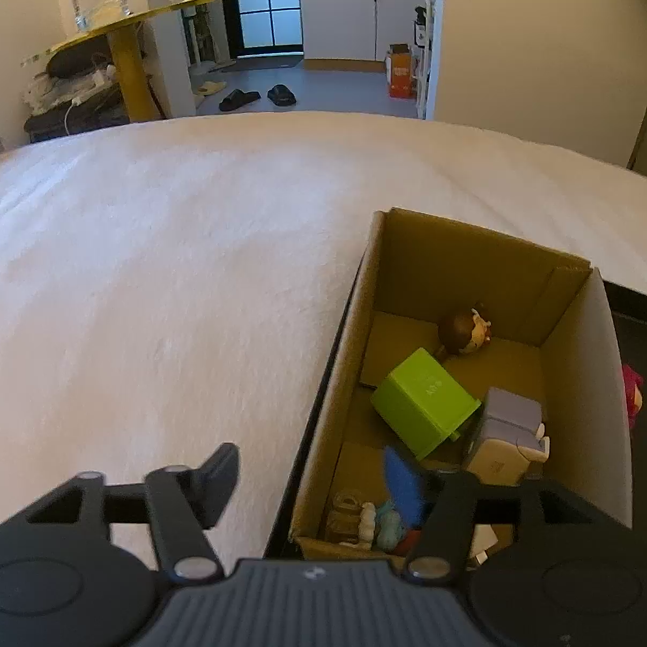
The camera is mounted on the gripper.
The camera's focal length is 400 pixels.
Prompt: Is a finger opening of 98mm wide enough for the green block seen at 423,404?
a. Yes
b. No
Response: a

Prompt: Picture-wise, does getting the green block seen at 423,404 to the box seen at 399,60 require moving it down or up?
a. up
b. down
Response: a

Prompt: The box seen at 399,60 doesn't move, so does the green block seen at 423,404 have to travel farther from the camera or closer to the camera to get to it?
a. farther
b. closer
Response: a

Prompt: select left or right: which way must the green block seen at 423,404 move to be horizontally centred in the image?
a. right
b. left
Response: b

